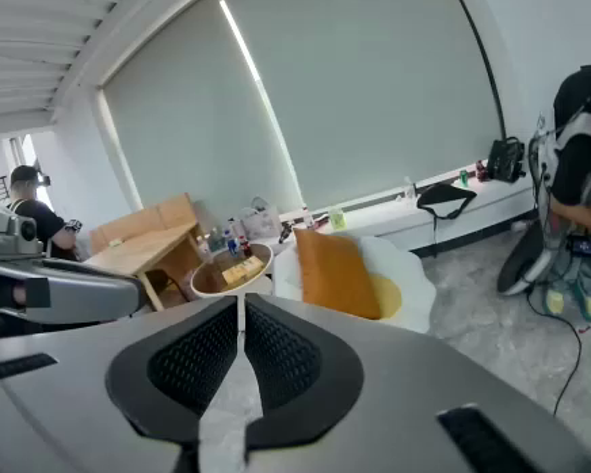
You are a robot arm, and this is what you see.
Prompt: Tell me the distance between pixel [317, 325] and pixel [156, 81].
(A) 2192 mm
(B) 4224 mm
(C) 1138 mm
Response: A

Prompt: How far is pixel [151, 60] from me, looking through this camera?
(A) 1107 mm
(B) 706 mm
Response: A

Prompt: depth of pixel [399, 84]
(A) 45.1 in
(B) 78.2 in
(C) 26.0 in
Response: A

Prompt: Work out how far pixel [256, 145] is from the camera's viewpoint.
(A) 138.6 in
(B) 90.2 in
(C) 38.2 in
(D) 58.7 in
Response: D

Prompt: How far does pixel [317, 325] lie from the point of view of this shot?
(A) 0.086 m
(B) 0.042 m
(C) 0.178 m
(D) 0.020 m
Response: A

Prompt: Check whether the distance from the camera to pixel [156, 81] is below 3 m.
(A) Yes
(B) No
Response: A

